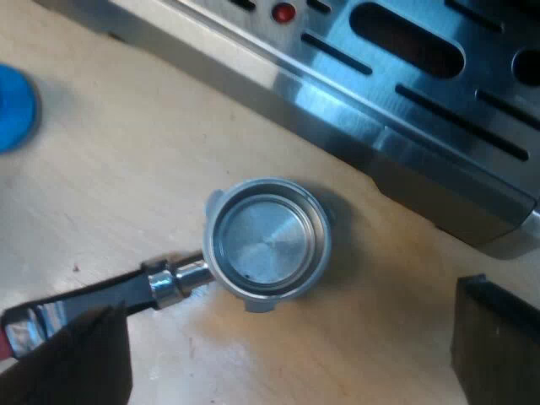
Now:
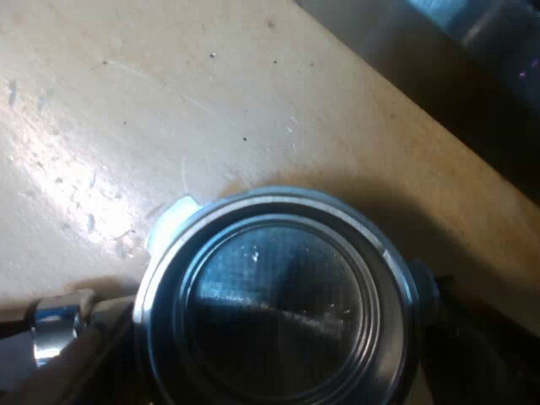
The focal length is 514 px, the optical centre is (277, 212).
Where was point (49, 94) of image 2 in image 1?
[125, 167]
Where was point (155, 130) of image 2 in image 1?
[182, 176]
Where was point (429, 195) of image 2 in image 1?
[323, 185]
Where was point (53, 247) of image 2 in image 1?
[136, 246]
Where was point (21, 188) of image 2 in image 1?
[115, 218]
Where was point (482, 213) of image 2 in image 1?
[350, 190]
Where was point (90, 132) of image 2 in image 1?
[148, 183]
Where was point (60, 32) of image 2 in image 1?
[127, 136]
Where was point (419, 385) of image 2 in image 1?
[337, 280]
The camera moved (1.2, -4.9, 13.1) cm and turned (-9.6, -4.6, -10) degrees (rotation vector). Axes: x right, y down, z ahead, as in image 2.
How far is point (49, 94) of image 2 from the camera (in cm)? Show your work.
In image 1: (125, 167)
Lens distortion: small
Corrected for the turn = (125, 167) rotated by (9.6, 4.6, 10) degrees = (182, 57)
Parallax in x = 182 - 49 = 133 px
Pixels from centre = 182 - 277 = -95 px
Depth = (focal length * move right - pixels from centre * move ahead) / parallax = (514 * 1.2 - (-95) * 13.1) / 133 = (616.8 - (-1244.5)) / 133 = 1861.3 / 133 = 14.0 cm
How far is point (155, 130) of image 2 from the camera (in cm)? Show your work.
In image 1: (182, 176)
Lens distortion: small
Corrected for the turn = (182, 176) rotated by (9.6, 4.6, 10) degrees = (237, 76)
Parallax in x = 237 - 155 = 82 px
Pixels from centre = 237 - 277 = -40 px
Depth = (focal length * move right - pixels from centre * move ahead) / parallax = (514 * 1.2 - (-40) * 13.1) / 82 = (616.8 - (-524)) / 82 = 1140.8 / 82 = 13.9 cm
